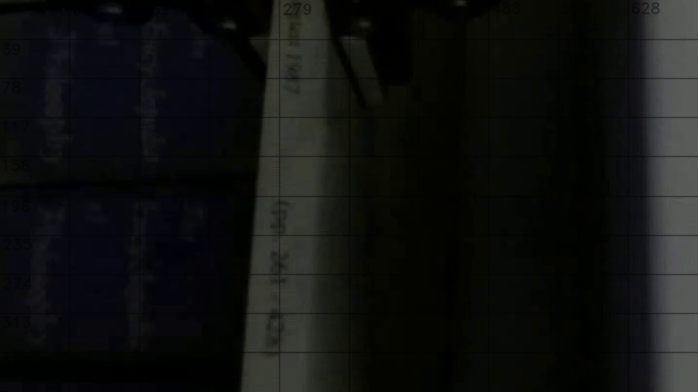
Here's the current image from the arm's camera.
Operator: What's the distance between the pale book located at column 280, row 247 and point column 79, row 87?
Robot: Around 11.0 centimeters.
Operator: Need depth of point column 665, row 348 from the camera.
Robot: Around 8.2 centimeters.
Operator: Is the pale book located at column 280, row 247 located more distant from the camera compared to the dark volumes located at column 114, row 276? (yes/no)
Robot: No.
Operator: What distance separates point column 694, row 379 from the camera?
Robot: Around 8.1 centimeters.
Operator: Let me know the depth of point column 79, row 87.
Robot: Around 20.5 centimeters.
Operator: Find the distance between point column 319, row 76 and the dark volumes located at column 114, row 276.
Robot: Around 10.1 centimeters.
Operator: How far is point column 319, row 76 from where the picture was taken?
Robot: Around 12.9 centimeters.
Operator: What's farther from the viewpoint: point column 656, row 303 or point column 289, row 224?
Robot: Point column 289, row 224.
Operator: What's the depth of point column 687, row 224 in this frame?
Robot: Around 8.2 centimeters.
